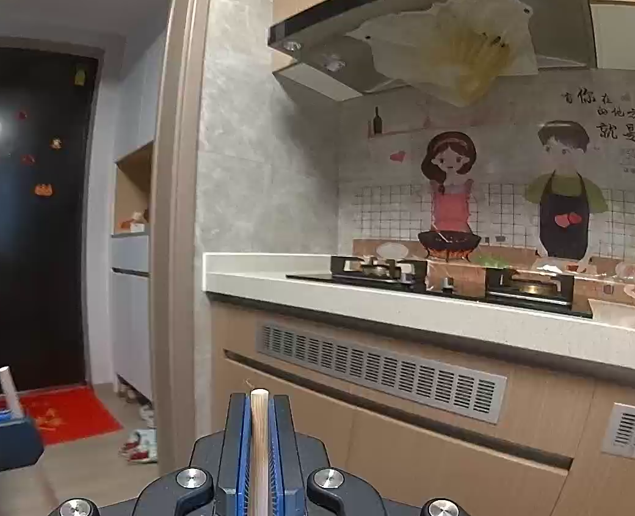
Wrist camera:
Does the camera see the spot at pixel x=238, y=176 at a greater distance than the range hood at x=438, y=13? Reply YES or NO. YES
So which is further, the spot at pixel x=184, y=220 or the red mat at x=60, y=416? The red mat at x=60, y=416 is farther.
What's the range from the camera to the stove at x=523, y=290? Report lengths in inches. 28.6 in or so.
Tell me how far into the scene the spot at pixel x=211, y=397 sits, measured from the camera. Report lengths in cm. Close to 102.2 cm.
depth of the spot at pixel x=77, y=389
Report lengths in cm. Around 188.2 cm.
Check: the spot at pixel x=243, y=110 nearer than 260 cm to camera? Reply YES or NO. YES
